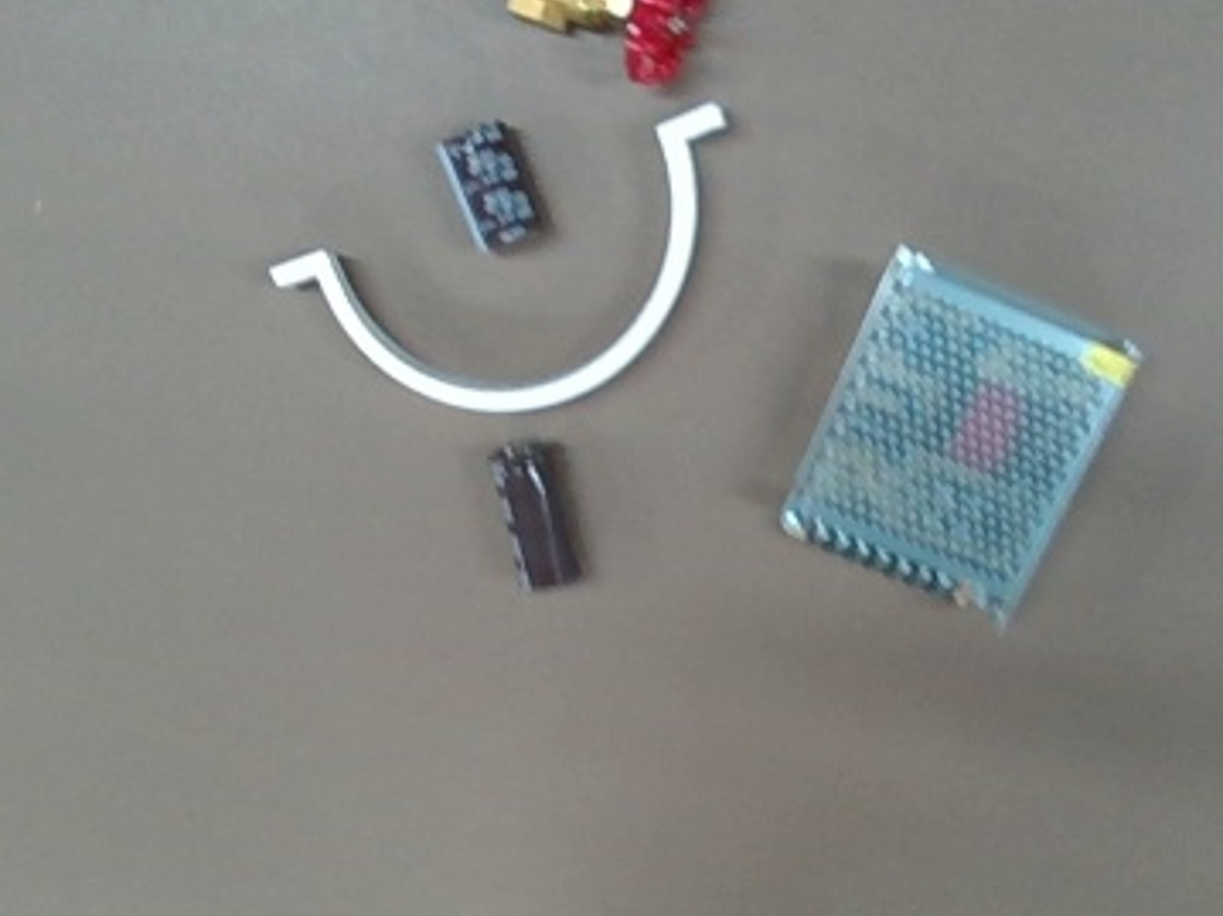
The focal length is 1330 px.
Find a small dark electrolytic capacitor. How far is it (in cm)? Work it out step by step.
Position in the image: (526, 468)
Edges: (521, 445), (549, 585)
Size in the image = √((549 - 521)² + (585 - 445)²) = 143 px
Real size ≈ 6.2 cm
Depth = focal length × real size / size in the image = 1330 × 6.2 / 143 = 57.7 cm
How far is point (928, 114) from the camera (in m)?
0.54
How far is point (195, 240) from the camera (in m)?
0.57
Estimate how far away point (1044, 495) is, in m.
0.54
